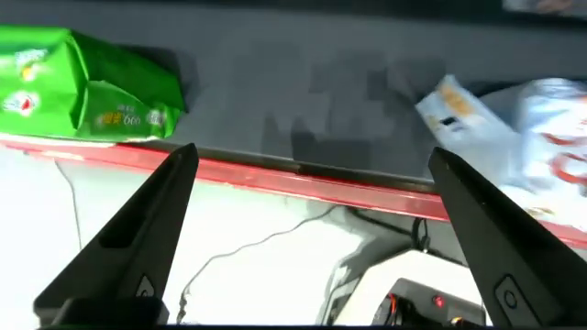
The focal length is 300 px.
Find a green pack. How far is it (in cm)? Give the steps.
Location: (88, 86)
Endpoints: (89, 141), (93, 39)
Span in pixels = sqrt((93 - 89)^2 + (141 - 39)^2) = 102 px
Actual span: about 6.5 cm
Distance = focal length * actual span / span in pixels = 300 * 6.5 / 102 = 19.1 cm
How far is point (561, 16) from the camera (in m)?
0.224
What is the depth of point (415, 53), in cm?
24.5
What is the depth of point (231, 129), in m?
0.267
